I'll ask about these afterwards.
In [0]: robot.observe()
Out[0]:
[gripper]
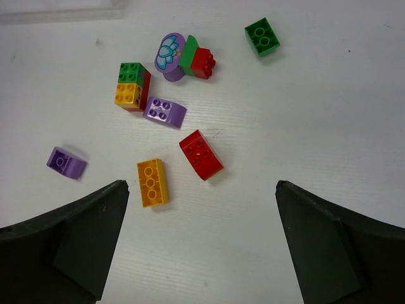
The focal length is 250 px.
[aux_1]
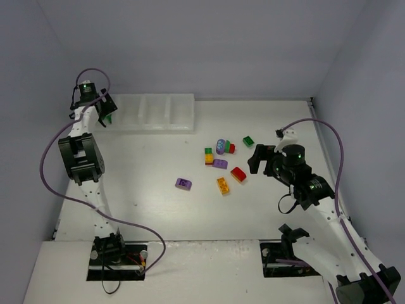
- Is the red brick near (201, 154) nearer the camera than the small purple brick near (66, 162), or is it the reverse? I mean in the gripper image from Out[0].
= red brick
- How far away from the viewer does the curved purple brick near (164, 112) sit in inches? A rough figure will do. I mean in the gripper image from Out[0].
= 14
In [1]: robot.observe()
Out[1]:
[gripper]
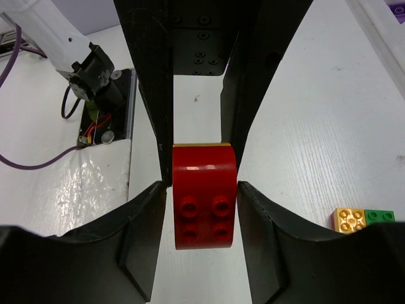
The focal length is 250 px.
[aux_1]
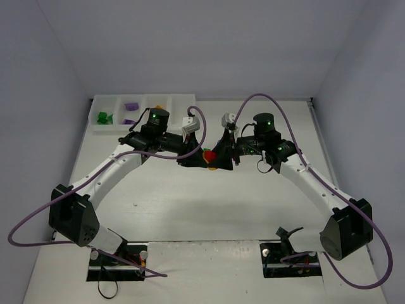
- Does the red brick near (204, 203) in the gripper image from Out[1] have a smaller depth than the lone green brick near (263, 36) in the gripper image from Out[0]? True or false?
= True
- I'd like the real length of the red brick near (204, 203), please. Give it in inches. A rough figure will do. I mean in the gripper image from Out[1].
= 2
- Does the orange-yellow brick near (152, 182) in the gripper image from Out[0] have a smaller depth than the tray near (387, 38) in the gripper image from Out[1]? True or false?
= True
